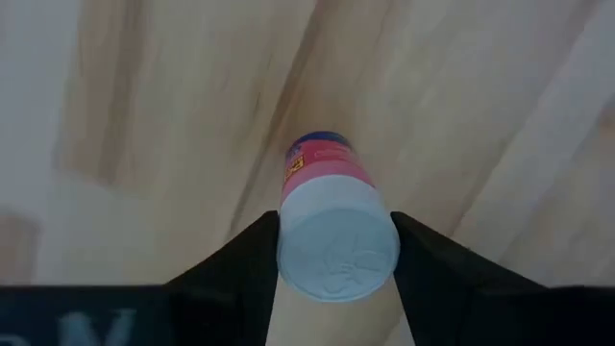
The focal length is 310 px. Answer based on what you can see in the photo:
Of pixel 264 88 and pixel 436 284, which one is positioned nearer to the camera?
pixel 436 284

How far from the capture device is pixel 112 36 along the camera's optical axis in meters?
0.14

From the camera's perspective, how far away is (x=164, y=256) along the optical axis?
180 mm

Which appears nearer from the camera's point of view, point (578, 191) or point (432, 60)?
point (432, 60)

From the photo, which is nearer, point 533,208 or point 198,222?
point 198,222

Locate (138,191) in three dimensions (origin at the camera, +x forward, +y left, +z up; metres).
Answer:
(0.163, 0.090, -0.008)

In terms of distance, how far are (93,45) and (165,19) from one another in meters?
0.03

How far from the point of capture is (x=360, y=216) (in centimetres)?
8.6

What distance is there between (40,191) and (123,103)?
64 mm

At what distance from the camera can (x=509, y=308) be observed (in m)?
0.05

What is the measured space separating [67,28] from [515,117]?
0.768 feet

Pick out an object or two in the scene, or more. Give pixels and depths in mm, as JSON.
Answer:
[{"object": "pink bottle", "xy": [331, 216], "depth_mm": 86}]

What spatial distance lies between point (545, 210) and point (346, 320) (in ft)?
0.53

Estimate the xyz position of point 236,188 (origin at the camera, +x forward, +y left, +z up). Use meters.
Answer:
(0.171, 0.040, -0.007)

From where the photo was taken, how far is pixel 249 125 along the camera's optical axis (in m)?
0.16

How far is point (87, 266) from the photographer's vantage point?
0.17 m

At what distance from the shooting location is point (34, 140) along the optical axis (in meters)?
0.15

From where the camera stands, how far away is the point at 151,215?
0.17 metres
